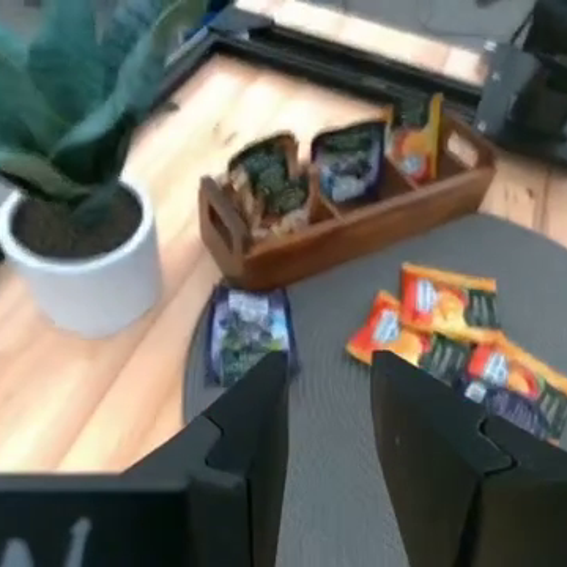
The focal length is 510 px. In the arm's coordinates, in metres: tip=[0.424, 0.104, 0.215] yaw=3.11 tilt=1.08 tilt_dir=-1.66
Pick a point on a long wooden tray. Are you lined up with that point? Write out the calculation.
Long wooden tray: pixel (345, 224)
Spot straight below the gripper: below the image
Gap right in the image ≈ 0.048 m
Gap up in the image ≈ 0.227 m
Image right, in the arm's axes = (cos(yaw), sin(yaw)) = (cos(3.11), sin(3.11)) = (-1.000, 0.032)
Image up, in the arm's axes = (-sin(yaw), cos(yaw)) = (-0.032, -1.000)
Move = gap right * image right + gap up * image up = 0.048 * (-1.000, 0.032) + 0.227 * (-0.032, -1.000) = (-0.055, -0.225) m
New position = tip + move = (0.424, 0.104) + (-0.055, -0.225) = (0.369, -0.121) m
Distance to move = sqrt((-0.055)^2 + (-0.225)^2) = 0.232 m
Lined up (within 0.02 m)? 0.232 >= 0.02, so no
